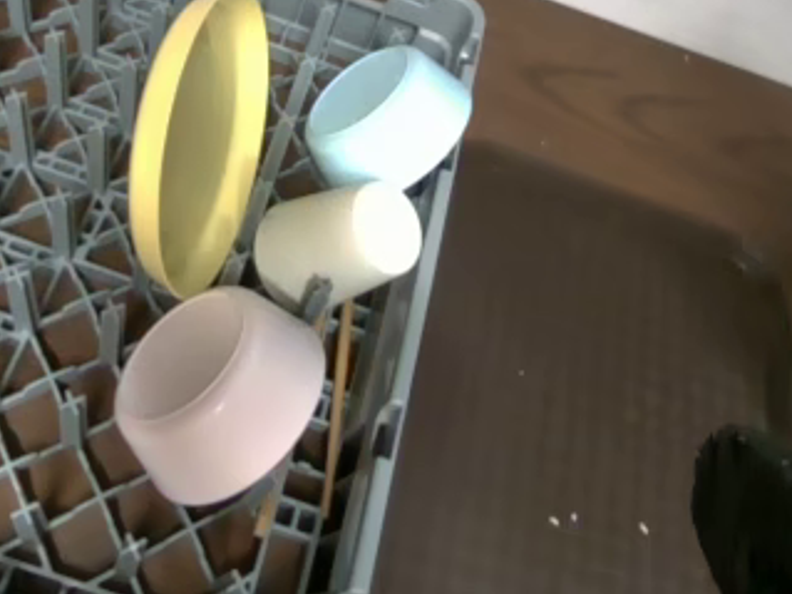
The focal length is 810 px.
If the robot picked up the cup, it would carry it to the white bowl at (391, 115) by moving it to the right in the frame.
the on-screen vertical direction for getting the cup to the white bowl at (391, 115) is up
